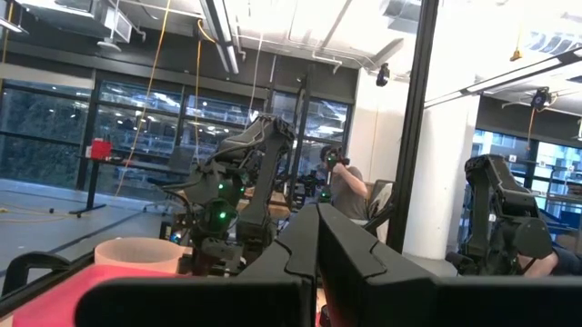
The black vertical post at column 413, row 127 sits 0.755 m from the camera.
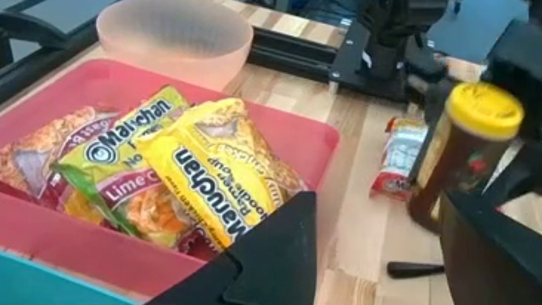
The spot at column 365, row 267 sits 0.403 m from the camera.
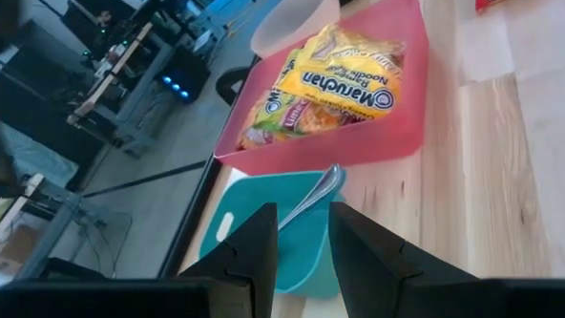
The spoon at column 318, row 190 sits 0.249 m from the camera.
